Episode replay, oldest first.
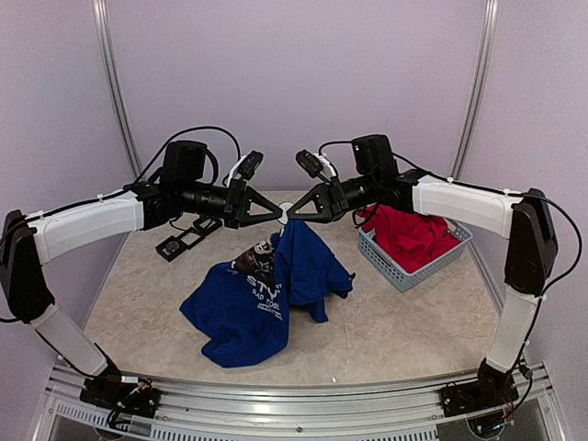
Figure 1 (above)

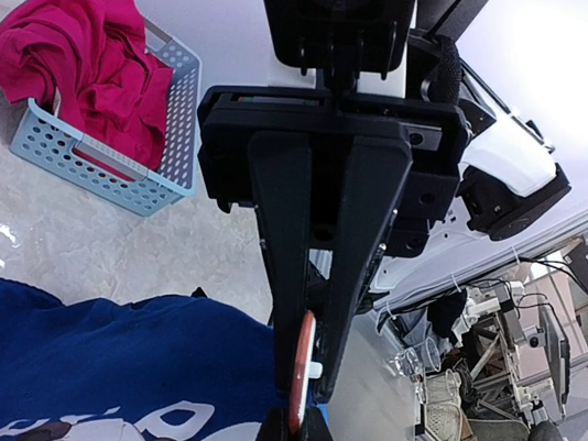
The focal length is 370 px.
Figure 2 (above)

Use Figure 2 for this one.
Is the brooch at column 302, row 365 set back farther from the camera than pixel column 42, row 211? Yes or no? no
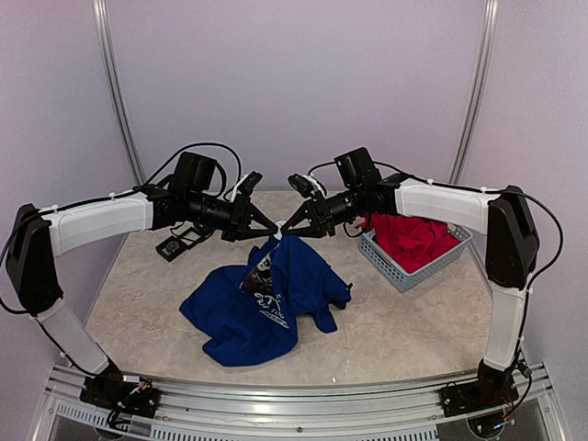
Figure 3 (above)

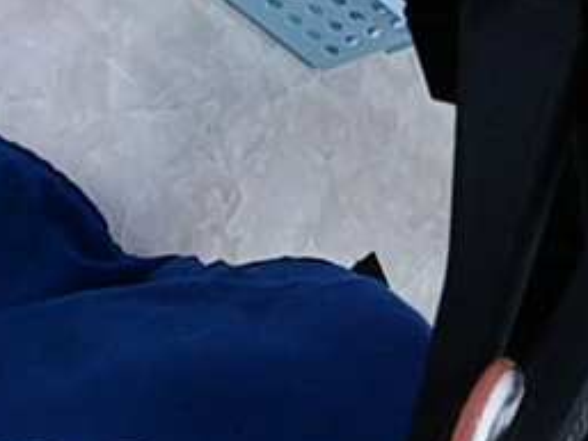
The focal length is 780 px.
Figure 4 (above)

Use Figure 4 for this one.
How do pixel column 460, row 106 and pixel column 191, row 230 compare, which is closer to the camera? pixel column 460, row 106
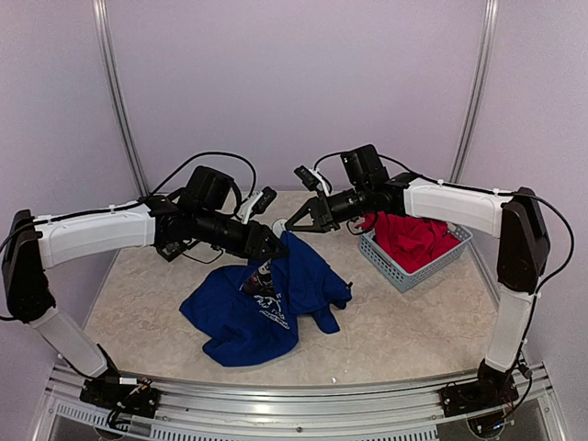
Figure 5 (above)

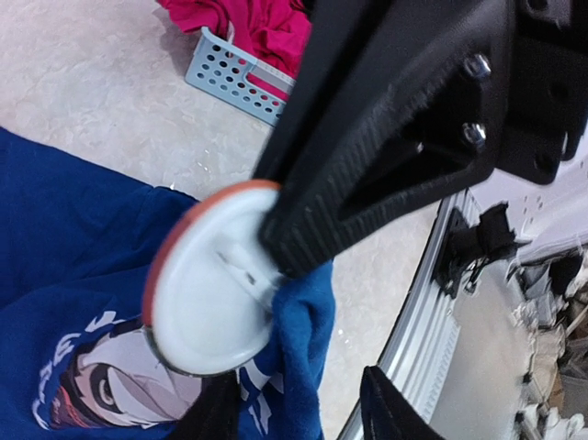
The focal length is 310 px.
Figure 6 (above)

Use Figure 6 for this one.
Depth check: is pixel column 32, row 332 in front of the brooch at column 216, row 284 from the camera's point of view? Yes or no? no
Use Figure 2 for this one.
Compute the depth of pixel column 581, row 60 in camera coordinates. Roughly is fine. about 493 mm
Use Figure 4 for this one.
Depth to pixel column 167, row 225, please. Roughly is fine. about 355 mm
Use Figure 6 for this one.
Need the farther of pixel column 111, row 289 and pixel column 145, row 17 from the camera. pixel column 145, row 17
